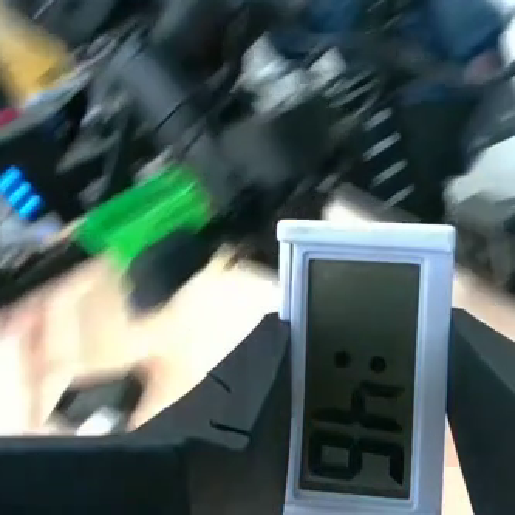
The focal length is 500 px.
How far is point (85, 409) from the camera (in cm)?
34.7
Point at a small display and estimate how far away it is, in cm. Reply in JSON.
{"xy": [361, 322], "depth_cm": 9.5}
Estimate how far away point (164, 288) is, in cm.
25.8
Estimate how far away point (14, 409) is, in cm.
40.1
